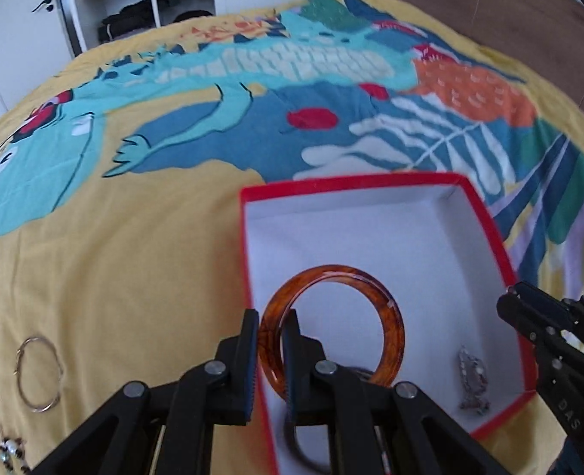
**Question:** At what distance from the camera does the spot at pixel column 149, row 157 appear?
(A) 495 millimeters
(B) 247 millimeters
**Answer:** B

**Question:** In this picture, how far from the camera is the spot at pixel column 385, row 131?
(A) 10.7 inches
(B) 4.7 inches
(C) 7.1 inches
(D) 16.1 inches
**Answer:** A

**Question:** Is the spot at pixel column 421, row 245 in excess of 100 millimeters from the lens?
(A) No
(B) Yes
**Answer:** B

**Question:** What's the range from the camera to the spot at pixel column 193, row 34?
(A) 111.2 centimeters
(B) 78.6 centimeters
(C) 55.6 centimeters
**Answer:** C

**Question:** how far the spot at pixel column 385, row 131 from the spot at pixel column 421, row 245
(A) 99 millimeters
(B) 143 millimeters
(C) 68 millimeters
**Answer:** B

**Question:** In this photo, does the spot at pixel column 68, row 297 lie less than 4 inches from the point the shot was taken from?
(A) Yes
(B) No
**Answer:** B

